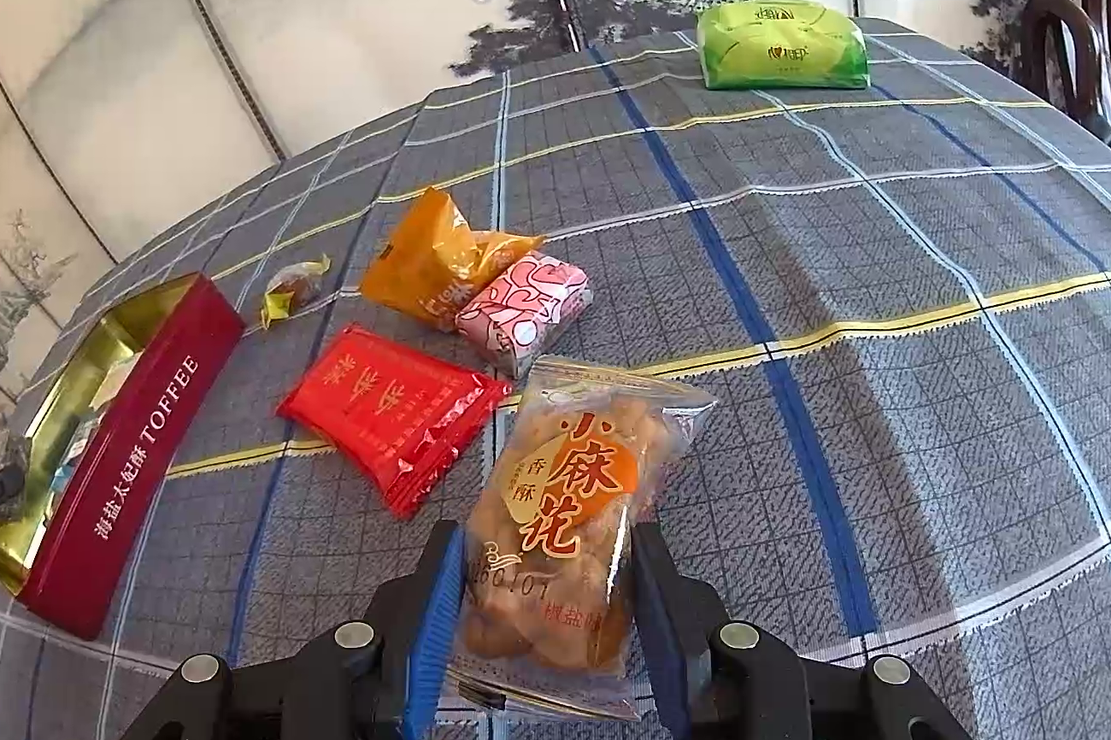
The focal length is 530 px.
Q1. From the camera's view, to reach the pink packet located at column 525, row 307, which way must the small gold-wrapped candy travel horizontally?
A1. right

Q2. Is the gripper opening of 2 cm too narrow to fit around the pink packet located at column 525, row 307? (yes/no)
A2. yes

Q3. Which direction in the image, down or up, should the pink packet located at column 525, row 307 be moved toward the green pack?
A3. up

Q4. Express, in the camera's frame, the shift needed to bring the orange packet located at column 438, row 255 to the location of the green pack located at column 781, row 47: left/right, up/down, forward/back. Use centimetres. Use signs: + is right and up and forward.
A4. 22.2, 20.4, 8.9

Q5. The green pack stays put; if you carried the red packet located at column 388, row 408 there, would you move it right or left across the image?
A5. right

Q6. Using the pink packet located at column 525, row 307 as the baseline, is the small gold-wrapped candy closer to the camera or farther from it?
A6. farther

